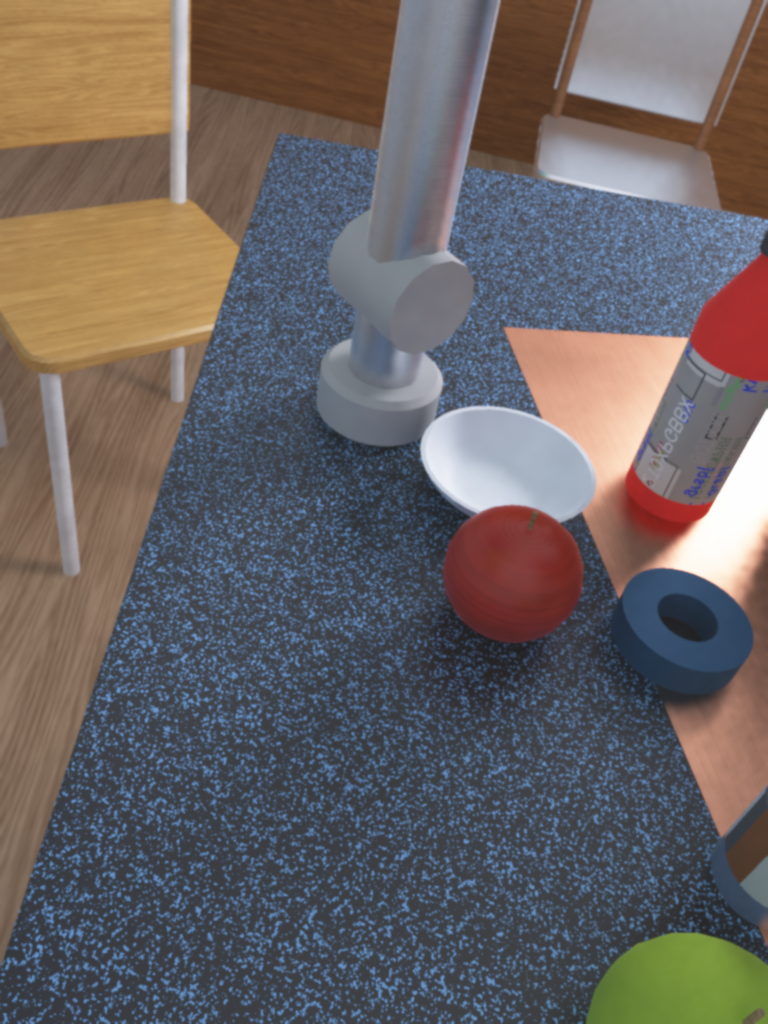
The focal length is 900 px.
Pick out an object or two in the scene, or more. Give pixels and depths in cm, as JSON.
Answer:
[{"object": "bowl", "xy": [507, 462], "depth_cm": 55.8}]

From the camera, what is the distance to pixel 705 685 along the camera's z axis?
449mm

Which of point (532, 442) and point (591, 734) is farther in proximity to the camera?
point (532, 442)

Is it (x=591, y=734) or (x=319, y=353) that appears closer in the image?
(x=591, y=734)

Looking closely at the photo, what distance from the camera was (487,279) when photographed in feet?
2.402

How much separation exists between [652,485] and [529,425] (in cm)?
8.3

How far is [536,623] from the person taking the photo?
16.74 inches

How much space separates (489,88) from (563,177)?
1308 mm

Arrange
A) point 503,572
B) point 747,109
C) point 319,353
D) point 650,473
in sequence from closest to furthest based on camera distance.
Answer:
point 503,572 < point 650,473 < point 319,353 < point 747,109

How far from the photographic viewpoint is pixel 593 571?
1.663 ft

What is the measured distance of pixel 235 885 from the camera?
349 mm

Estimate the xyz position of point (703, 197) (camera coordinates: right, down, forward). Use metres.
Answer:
(0.742, -0.730, 2.098)

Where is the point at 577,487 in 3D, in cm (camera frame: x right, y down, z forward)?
(11.4, -1.4, 53.3)

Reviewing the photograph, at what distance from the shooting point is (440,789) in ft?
1.291

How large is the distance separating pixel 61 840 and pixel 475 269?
54.7 cm

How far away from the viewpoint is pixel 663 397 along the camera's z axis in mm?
525

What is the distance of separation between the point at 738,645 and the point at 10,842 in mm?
1112

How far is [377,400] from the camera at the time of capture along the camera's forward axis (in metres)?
0.532
